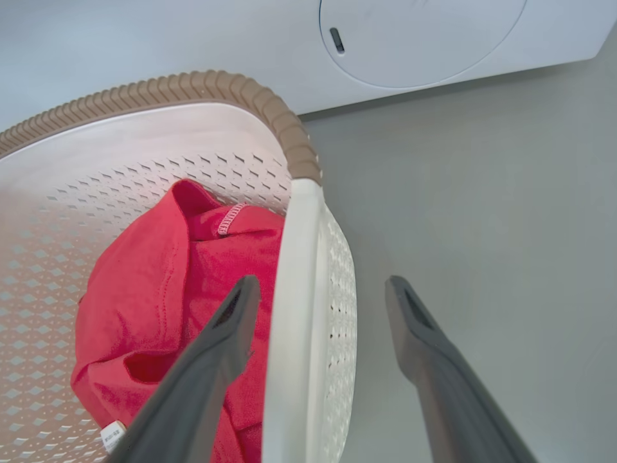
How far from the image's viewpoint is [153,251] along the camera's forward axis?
0.20 meters

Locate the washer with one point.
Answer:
[420, 38]

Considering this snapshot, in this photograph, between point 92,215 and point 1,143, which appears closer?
point 1,143

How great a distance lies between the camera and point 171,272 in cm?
18.9

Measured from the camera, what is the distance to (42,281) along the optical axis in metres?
0.24

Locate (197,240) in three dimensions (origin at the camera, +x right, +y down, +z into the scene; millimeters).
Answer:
(-68, 6, 198)

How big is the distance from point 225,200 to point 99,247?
127mm

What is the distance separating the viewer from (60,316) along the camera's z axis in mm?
250

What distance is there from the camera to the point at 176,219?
19.2cm

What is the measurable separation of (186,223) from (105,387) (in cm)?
10.5

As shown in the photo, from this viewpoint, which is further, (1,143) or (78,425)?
(78,425)

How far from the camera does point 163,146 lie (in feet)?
0.59

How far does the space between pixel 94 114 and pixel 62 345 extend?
19.5cm

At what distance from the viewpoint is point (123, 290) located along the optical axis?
196 mm

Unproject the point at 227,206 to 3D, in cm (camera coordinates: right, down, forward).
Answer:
(-5.0, -1.5, 20.0)

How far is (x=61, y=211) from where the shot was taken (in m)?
0.23

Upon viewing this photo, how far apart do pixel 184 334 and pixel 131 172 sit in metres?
0.11
